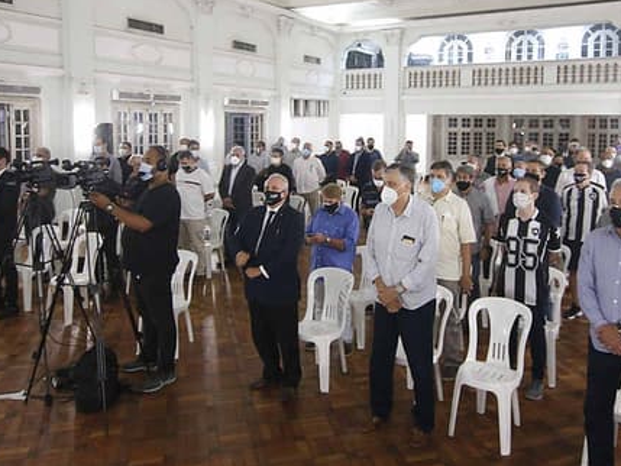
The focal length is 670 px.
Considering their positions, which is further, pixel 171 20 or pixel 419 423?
pixel 171 20

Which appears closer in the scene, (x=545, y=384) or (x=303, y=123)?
(x=545, y=384)

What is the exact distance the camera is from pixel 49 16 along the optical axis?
34.3 feet

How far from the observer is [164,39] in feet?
41.2

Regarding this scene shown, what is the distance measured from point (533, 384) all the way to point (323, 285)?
64.4 inches

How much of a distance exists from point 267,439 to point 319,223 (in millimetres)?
1739

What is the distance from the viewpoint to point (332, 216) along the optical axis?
4981mm

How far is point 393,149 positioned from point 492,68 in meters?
3.20

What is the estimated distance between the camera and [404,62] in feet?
57.5

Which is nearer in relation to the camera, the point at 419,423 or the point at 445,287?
the point at 419,423

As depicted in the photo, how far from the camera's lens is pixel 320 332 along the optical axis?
4.49 m

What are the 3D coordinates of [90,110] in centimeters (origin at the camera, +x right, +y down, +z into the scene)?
(-357, -199, 1111)

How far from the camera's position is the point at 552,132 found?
16648mm

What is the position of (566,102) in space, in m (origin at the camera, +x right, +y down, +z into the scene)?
(5.91, -3.02, 15.46)

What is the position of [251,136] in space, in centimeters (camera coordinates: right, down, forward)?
(-131, -213, 1503)

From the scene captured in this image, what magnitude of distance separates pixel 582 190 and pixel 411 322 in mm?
3270

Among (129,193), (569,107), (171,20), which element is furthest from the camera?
(569,107)

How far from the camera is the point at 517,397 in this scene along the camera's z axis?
423 cm

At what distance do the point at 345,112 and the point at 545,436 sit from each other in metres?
15.1

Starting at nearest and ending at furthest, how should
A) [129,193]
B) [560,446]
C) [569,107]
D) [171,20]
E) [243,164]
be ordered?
[560,446], [129,193], [243,164], [171,20], [569,107]

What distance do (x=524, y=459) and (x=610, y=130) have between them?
14.3m

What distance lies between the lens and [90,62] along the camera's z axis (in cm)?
1105

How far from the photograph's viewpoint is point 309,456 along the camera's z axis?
12.0ft
